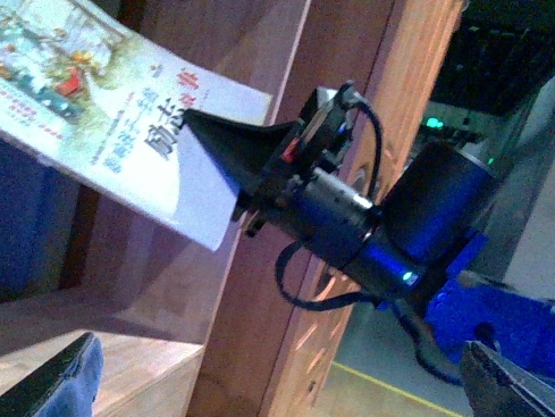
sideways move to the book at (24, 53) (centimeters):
15.8 left
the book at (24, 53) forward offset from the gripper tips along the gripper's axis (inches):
10.4
